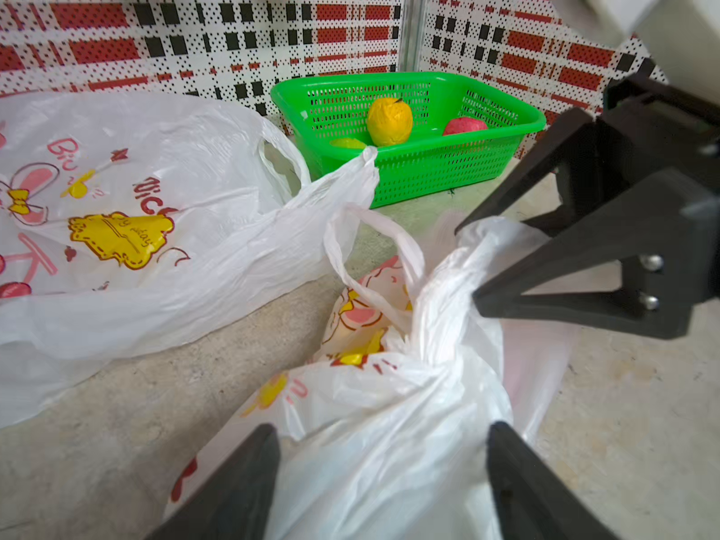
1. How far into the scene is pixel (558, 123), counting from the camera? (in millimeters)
Maybe 139 mm.
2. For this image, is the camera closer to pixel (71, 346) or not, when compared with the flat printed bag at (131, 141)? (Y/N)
Y
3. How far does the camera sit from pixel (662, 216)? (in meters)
Its depth is about 0.082 m.
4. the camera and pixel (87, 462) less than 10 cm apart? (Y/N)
N
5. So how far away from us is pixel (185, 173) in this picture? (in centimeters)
That's 33.0 cm.
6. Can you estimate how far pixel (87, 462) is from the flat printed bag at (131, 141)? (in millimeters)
Roughly 274 mm in a straight line.
